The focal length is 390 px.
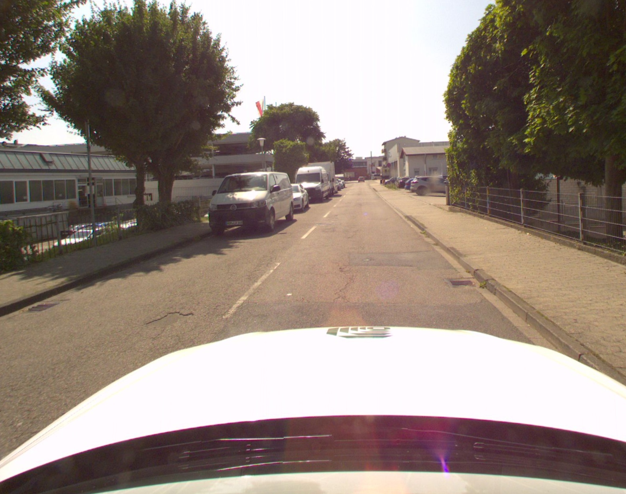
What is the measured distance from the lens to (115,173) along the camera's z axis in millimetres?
47372

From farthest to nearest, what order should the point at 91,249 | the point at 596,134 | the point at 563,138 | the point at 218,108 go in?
the point at 218,108
the point at 91,249
the point at 563,138
the point at 596,134

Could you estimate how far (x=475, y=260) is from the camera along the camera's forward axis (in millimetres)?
6620

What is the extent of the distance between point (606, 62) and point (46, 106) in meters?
14.3

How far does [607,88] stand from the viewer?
5.40 m

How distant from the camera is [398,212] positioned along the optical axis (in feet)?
57.9

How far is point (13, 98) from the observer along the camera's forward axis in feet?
29.1

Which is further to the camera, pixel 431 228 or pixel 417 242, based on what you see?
pixel 431 228

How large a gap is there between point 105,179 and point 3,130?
40.9 meters

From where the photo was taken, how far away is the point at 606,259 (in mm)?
5696

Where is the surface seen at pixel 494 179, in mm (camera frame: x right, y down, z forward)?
(6862, -2455, 13862)

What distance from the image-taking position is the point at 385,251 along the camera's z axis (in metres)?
8.34

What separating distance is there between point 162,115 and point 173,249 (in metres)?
4.74

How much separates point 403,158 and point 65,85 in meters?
70.5

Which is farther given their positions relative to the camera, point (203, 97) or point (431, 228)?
point (203, 97)

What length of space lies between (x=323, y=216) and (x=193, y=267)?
947 cm

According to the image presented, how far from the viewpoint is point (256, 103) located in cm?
5436

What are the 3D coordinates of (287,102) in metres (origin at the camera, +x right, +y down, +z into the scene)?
(-3.32, -18.98, 50.27)

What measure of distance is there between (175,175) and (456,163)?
11.6 m

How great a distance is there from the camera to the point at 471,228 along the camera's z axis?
32.9 ft

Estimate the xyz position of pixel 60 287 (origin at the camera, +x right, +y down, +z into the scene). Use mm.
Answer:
(-3987, 564, 6892)

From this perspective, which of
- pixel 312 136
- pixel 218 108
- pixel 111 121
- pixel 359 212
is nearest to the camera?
pixel 111 121

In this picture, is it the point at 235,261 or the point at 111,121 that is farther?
the point at 111,121
